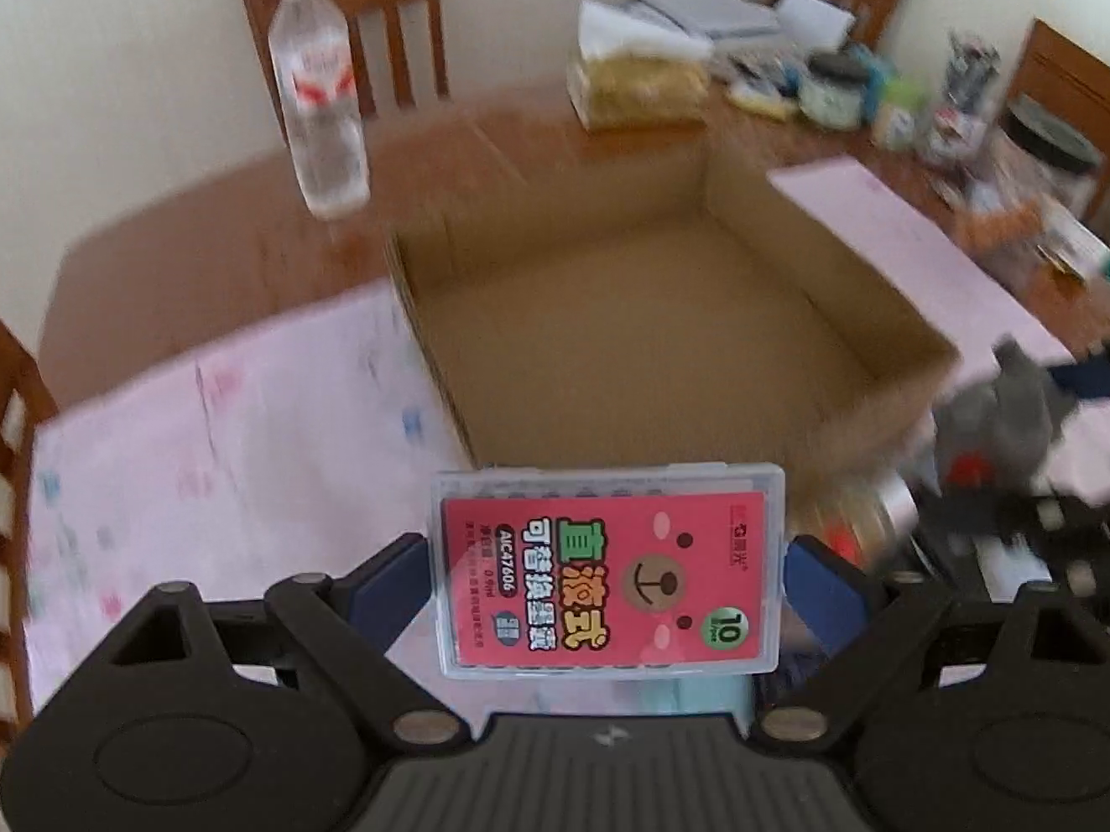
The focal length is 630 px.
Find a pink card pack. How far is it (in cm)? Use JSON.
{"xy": [648, 571], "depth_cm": 13.8}
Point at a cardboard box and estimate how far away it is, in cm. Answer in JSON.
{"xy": [628, 310], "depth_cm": 39.8}
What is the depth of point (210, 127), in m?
0.97
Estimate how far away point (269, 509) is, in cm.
30.4
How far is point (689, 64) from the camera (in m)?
0.56
